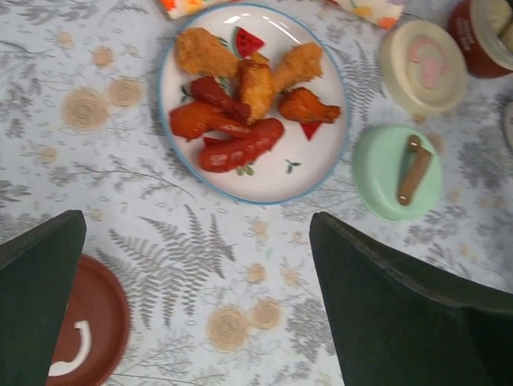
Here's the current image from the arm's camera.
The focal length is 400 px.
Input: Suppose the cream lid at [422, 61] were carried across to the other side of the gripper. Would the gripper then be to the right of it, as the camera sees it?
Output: yes
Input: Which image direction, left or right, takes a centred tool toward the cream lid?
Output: right
